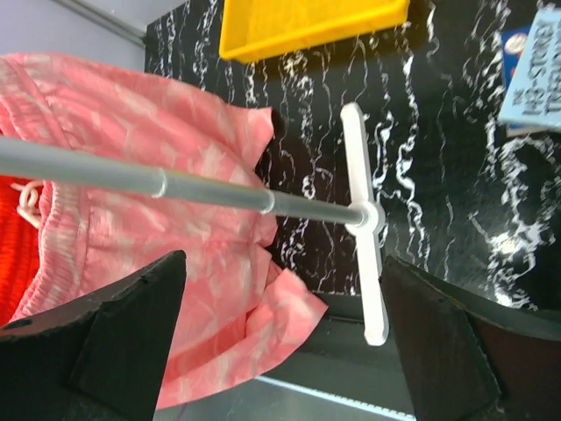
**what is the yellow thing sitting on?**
it's sitting on the black marbled surface.

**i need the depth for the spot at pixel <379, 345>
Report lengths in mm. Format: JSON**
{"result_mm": 514}

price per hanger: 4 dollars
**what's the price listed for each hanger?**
4 dollars

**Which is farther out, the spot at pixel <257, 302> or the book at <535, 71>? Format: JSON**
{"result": "spot at pixel <257, 302>"}

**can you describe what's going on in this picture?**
a thin grey rod with a white crossbar at its end reaches over a dark, marbled surface, between two dark gripper fingers. pink tie-dye style fabric is bunched up on the left, with a bit of bright red-orange cloth and a white cord beside it. there's a yellow tray at the top and some blue book-like items at the upper right.

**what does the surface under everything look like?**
black with white marble veins

